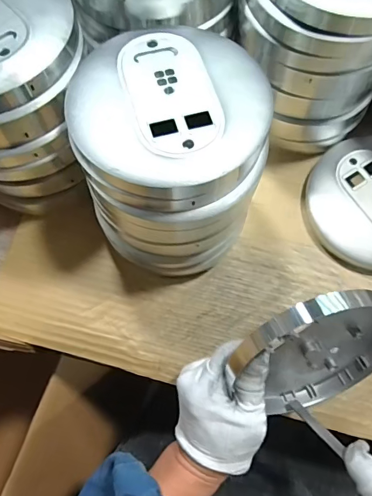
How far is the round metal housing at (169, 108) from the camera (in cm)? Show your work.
Opposite edges: (65, 118), (272, 118)
Actual span ≈ 13.9 cm
Apparent span = 272 - 65 = 207 px
Focal length ≈ 410 px
Depth = focal length · actual span / apparent span = 410 · 13.9 / 207 = 27.5 cm
